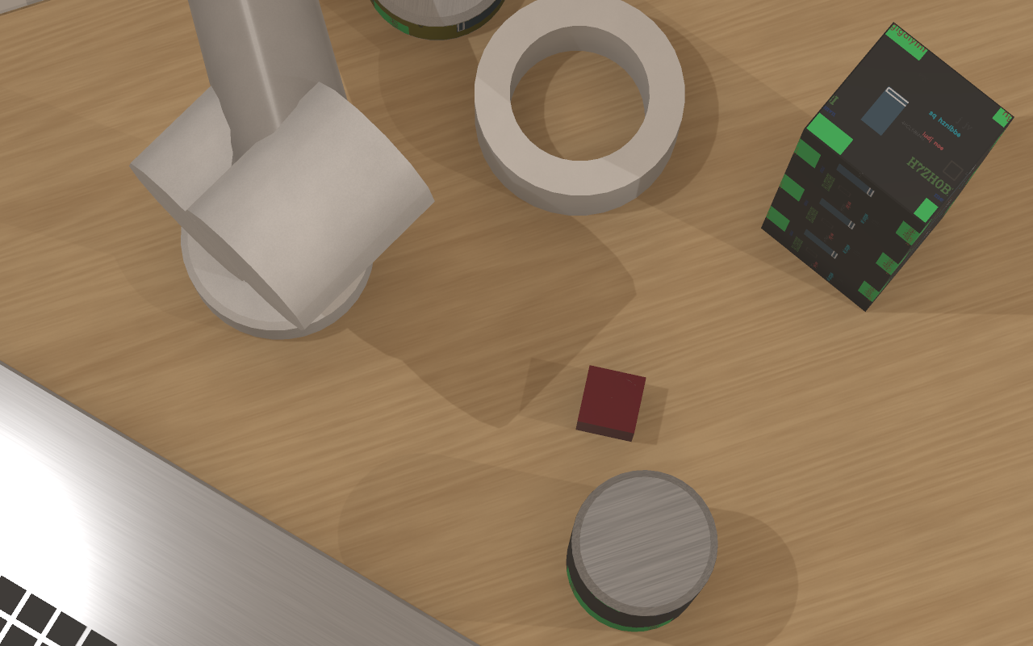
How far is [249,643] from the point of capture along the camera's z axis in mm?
1481

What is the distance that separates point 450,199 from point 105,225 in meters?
0.19

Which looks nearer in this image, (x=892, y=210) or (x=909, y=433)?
(x=892, y=210)

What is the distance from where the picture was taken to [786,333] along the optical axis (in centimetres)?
152.7

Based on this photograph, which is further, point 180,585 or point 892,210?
point 180,585

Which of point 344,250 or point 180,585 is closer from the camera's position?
point 344,250

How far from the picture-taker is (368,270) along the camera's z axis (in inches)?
59.59

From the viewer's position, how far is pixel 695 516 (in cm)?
139.7

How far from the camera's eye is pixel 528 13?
59.46 inches

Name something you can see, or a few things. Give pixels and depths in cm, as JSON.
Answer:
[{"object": "box", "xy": [882, 165], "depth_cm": 132.2}, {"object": "block", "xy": [611, 403], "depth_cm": 148.7}]

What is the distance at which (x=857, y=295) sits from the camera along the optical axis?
151.2 centimetres

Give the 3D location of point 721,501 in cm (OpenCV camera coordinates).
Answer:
(11.2, 9.7, 150.9)

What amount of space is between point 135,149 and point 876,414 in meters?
0.44

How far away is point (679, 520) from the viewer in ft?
4.58

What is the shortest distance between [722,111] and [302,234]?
1.212ft

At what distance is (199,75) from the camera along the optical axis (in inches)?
61.09

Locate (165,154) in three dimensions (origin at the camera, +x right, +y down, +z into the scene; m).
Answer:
(-0.166, -0.079, 1.307)

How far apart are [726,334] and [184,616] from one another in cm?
33.3
